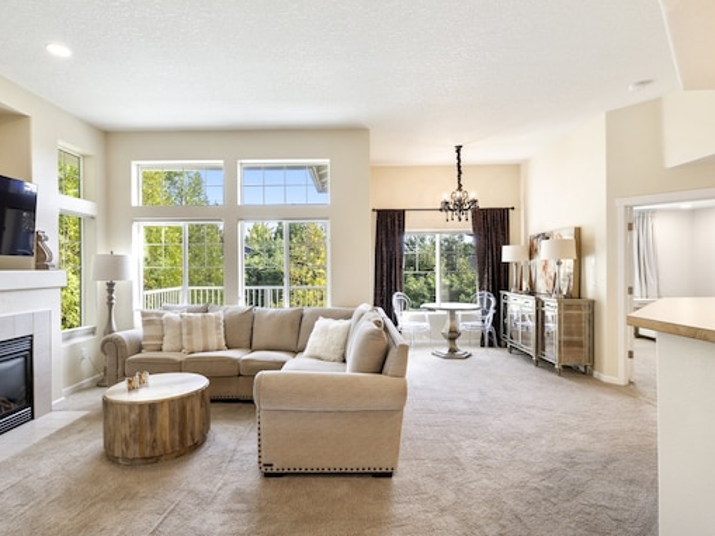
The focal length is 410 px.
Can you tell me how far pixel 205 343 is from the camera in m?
4.28

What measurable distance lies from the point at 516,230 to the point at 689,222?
3.57 metres

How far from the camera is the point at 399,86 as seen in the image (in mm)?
3931

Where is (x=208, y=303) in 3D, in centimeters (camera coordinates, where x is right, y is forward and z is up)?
(-193, 529, -46)

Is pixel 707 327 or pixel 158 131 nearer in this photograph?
pixel 707 327

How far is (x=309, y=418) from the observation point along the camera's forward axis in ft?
8.52

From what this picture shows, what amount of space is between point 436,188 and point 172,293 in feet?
14.9

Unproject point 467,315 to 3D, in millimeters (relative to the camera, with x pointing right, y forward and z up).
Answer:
(1915, 7309, -829)

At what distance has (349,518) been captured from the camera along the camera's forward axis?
2.17 metres

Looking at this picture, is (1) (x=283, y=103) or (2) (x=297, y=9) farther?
(1) (x=283, y=103)

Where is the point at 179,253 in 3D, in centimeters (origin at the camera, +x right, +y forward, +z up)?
(-234, 533, 19)

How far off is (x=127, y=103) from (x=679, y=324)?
4.83 meters

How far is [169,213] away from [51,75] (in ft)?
6.44

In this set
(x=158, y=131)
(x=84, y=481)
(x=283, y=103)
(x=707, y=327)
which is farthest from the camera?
(x=158, y=131)

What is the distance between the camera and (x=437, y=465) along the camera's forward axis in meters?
2.79

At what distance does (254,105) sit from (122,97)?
4.21ft

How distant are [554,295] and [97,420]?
5386mm

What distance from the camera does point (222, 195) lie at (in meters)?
5.31

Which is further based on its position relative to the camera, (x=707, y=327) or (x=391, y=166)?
(x=391, y=166)

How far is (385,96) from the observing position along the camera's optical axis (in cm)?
416

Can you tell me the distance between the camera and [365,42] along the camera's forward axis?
123 inches

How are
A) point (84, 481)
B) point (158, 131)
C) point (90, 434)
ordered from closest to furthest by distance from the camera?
point (84, 481)
point (90, 434)
point (158, 131)

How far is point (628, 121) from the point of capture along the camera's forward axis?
466 cm
